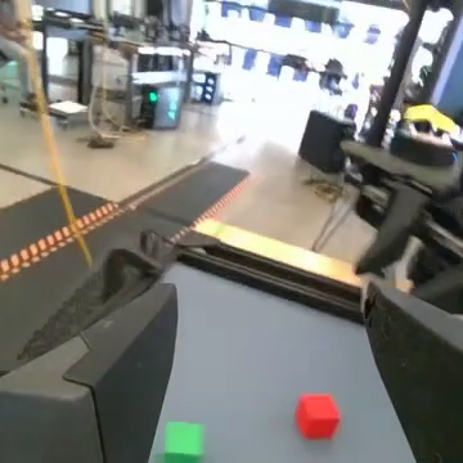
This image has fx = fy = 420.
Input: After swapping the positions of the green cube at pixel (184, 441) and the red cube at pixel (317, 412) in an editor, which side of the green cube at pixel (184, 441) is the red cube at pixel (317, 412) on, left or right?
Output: Left
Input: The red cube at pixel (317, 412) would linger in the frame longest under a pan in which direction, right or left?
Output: Right
